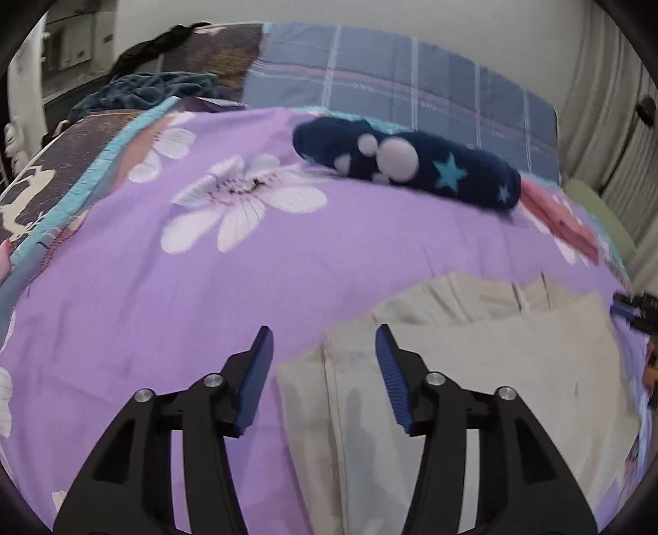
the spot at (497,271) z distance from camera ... 23.7 centimetres
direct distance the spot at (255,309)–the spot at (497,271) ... 25.2 centimetres
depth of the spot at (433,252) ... 24.2 centimetres
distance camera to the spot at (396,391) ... 8.1 centimetres
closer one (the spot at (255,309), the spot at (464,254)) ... the spot at (255,309)
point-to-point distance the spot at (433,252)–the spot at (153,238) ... 30.7 centimetres
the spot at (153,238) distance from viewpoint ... 23.8 centimetres
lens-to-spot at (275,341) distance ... 16.6 centimetres
